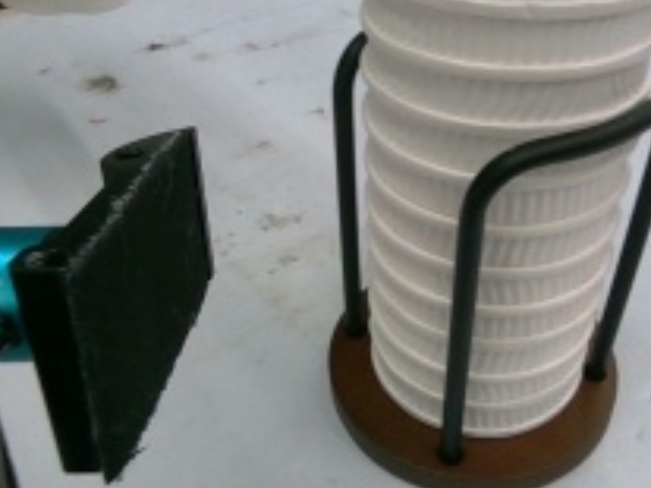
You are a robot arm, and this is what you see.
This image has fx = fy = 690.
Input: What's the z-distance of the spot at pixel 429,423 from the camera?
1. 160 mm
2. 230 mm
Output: 2.
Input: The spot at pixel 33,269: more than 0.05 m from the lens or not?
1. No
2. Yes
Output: 2.
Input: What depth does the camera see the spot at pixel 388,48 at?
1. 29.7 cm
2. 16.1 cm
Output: 2.
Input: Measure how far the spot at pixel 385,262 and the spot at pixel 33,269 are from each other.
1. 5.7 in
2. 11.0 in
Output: 1.
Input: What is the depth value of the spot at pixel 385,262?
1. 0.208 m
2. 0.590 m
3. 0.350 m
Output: 1.
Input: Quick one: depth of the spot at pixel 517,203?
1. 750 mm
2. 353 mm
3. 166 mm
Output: 3.
